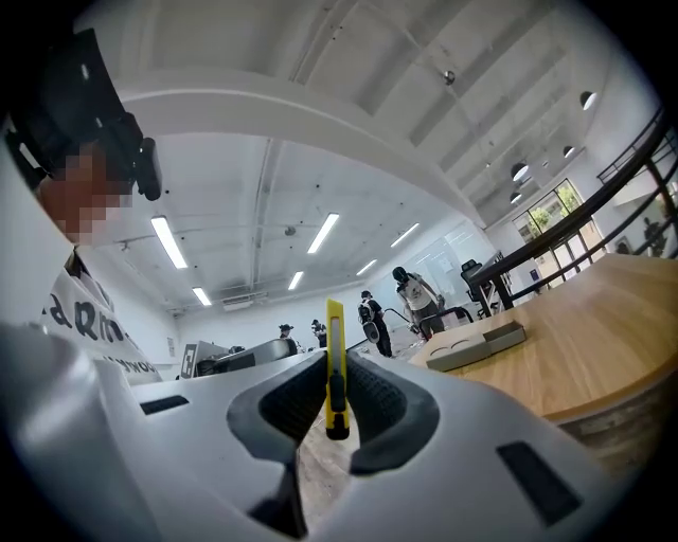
I'm trying to figure out if the spot seen at 477,344 or the spot at 478,209 is closer to the camera. Which? the spot seen at 477,344
What depth does the camera see the spot at 309,234 at? Give it in m. about 4.20m
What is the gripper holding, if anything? a yellow and black utility knife
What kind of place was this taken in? It is a large, bright indoor room with white walls, a high white ceiling and strip lights.
Depth difference? the spot at 302,293 vs. the spot at 289,174. Give it in m. about 3.45m
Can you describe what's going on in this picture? A fisheye view shows a gripper with dark pads holding a yellow box cutter, with a wooden table to the right and several people in the background of a bright white room.
